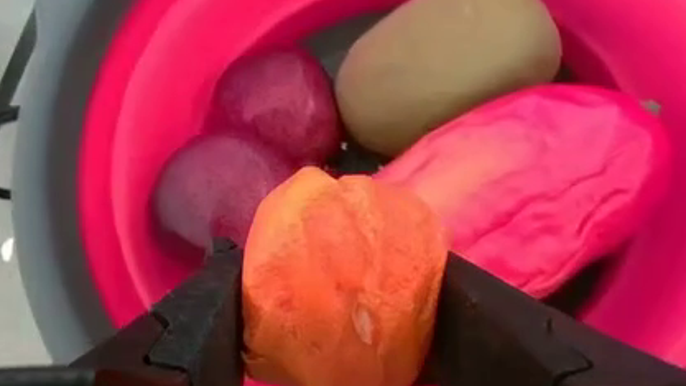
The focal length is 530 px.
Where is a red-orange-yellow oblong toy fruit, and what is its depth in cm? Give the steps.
Location: (347, 243)
Edges: (244, 274), (434, 310)
Size in pixels = √((434 - 244)² + (310 - 274)²) = 193 px
True size ≈ 3.3 cm
Depth = focal length · true size / size in pixels = 530 · 3.3 / 193 = 9.1 cm
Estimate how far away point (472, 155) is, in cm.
13.9
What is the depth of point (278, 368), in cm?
9.1
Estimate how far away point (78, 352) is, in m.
0.122
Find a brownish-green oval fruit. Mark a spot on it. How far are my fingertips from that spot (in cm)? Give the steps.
Where the fingertips would meet: at (333, 262), depth ≈ 11.0 cm
Brownish-green oval fruit: at (464, 46), depth ≈ 15.5 cm
Ahead = object depth - fingertip depth = 15.5 - 11.0 = 4.5 cm
Right of the fingertips ≈ 4.2 cm
Down from the fingertips ≈ -5.5 cm
Total distance = √(ahead² + right² + down²) = √(4.5² + 4.2² + (-5.5)²) = 8.3 cm
